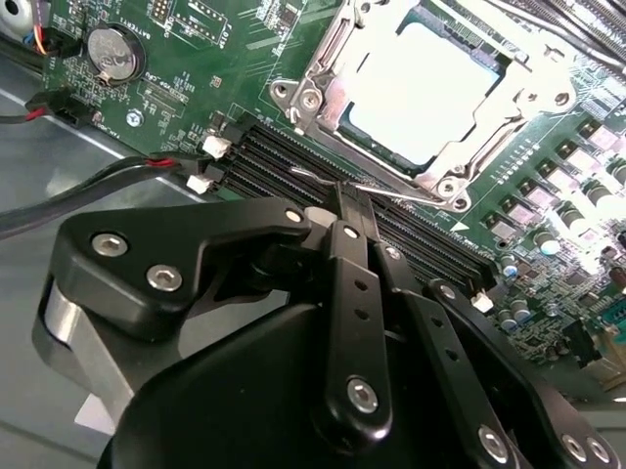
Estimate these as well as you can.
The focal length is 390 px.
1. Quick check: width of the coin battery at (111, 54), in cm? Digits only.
2.3
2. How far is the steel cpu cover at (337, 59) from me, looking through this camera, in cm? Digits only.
14.4
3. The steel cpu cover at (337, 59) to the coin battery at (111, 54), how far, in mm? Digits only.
92
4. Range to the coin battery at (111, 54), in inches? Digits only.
6.1
